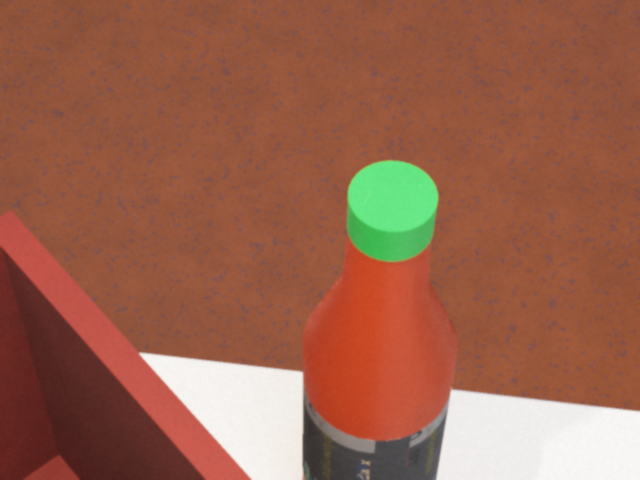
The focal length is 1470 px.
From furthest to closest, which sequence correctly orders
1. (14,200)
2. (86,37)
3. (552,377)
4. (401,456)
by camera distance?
1. (86,37)
2. (14,200)
3. (552,377)
4. (401,456)

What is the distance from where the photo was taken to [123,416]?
1.787ft

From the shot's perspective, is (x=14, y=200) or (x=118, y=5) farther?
(x=118, y=5)

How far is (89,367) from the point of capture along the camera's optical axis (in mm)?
546

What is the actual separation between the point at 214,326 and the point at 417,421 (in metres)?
1.246

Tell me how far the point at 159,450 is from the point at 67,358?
0.206 feet

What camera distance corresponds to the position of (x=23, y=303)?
0.577 m

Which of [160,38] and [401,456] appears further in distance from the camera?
[160,38]

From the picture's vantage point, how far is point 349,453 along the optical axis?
0.583 metres

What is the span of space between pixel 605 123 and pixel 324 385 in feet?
4.957

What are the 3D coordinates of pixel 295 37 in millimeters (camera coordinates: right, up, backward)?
(-35, 288, -2088)

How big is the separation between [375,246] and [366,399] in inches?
3.13

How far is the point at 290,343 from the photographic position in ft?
5.862

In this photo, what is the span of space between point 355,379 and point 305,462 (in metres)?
0.096

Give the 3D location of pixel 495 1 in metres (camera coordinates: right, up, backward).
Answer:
(0.255, 0.346, -2.136)

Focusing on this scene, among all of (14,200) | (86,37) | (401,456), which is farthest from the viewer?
(86,37)

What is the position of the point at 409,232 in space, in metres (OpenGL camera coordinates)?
(0.030, 0.002, -0.487)

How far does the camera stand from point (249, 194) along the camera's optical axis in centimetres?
192.1

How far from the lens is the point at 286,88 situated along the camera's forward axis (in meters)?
2.031

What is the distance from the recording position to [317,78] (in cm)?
204.3

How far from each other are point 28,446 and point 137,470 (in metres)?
0.109

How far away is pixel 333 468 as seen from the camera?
600 millimetres

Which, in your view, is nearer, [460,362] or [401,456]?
[401,456]
